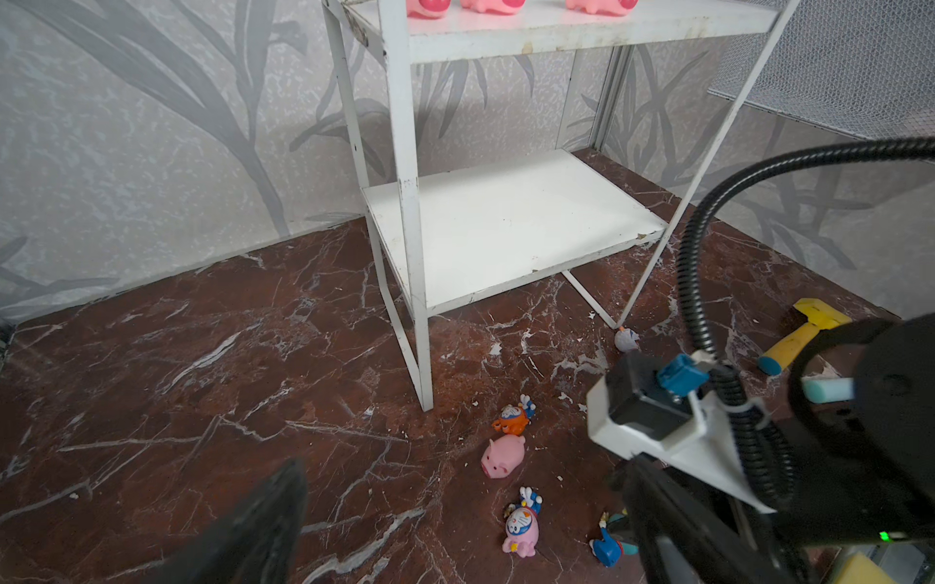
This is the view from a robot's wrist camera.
### How far is the pink figurine at (504, 453) in front of your fingers, counting only the gripper's forward direction?
About 16.4cm

### Which way, and how far, should the hand shift sideways to be centered on the pink figurine at (504, 453)?
4.2cm to the right

